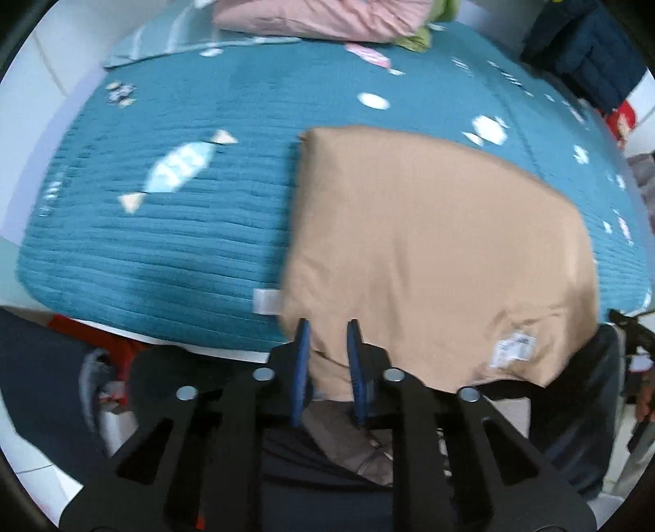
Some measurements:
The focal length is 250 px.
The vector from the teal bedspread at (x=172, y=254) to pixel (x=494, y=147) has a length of 489 millimeters.
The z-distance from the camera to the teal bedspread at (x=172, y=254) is 221 millimeters.
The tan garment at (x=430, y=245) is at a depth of 232 millimeters.
